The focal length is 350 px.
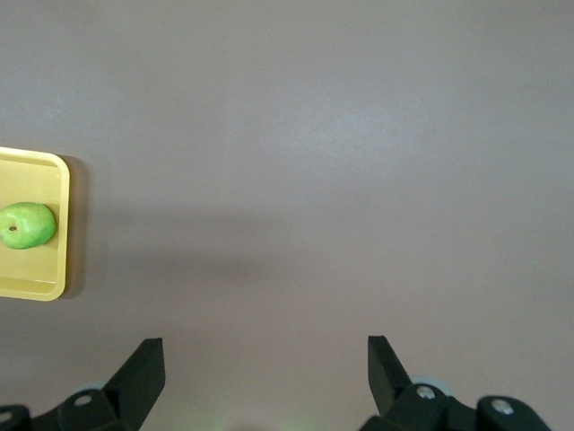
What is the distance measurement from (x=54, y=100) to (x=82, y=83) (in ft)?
0.188

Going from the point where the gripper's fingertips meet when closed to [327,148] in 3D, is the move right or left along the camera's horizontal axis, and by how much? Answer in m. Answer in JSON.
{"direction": "right", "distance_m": 0.079}

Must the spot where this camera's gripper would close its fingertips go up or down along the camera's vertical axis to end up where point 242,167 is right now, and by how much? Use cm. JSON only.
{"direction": "up", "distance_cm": 14.7}

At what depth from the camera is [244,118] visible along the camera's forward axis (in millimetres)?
603

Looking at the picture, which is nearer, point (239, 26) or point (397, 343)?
point (239, 26)

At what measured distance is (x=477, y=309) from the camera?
0.654 m

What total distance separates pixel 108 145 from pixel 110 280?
249mm

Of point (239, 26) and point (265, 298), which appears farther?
point (265, 298)

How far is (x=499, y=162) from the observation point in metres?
0.614

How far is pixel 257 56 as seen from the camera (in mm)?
588

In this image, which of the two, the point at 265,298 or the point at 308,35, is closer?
the point at 308,35

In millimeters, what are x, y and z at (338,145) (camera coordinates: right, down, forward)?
(87, -126, 610)

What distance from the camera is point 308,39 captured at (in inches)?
22.99

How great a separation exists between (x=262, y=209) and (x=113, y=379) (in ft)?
1.686

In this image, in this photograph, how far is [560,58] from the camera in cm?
58.9

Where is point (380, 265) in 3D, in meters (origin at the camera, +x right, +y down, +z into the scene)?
(0.169, 0.089, 0.641)

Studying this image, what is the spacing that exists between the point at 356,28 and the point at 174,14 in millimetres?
307

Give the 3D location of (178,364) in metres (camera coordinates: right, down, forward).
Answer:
(-0.214, 0.285, 0.669)

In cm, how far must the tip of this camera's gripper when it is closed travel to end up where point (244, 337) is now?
53.0

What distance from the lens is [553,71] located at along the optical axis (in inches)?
23.29

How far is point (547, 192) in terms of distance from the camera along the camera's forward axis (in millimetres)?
623

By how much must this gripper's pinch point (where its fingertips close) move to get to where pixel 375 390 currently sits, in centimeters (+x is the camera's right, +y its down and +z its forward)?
(4.4, 0.8, -2.9)

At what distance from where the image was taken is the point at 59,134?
60.5 cm

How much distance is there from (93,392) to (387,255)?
0.584m

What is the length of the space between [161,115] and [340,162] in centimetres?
32.2
